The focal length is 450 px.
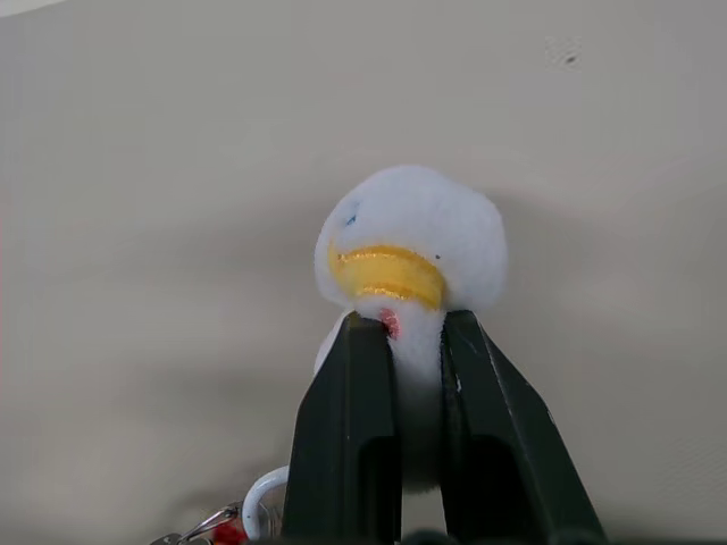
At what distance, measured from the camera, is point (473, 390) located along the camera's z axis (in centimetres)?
6.5

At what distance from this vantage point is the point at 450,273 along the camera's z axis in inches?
3.21

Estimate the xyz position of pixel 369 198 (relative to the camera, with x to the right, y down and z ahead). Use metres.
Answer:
(0.002, -0.014, 0.085)

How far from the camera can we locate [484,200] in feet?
0.296

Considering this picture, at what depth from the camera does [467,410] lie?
6.3cm

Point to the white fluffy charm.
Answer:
(416, 226)

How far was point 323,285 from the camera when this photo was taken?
0.324 ft

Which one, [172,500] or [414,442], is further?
[172,500]

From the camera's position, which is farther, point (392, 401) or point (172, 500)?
point (172, 500)

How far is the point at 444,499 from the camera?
0.071 metres

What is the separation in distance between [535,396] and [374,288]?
30 mm

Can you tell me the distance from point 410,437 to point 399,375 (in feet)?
0.033

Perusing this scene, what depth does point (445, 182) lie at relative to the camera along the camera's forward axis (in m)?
0.090

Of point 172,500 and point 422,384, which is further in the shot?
point 172,500

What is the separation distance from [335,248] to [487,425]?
4.3cm

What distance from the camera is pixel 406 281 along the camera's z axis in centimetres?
7.6

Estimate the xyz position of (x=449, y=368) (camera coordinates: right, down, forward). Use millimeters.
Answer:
(14, 15, 71)
